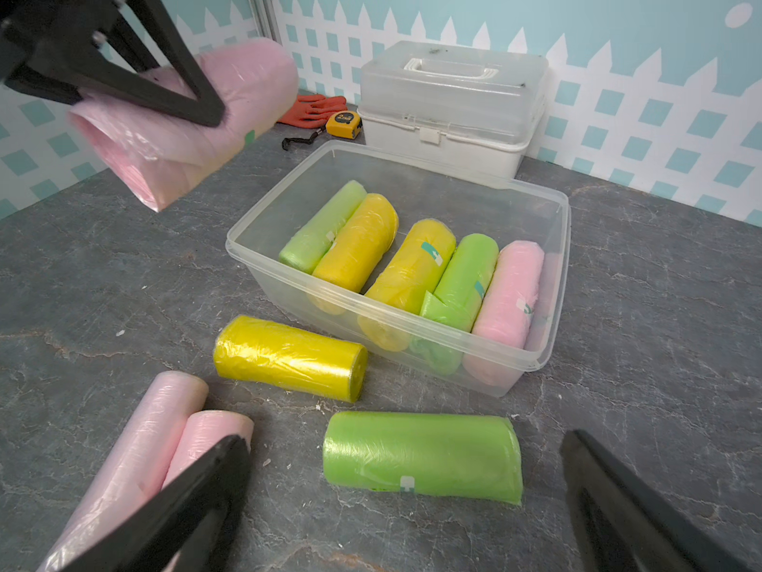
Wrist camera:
> Reading the picture like a line of English text, which of the yellow roll near 292,359 or the green roll near 422,455 would you reach first?
The yellow roll.
> Which side of the green roll near 422,455, left or right in the camera view, faces away from the yellow roll near 292,359?
Right.
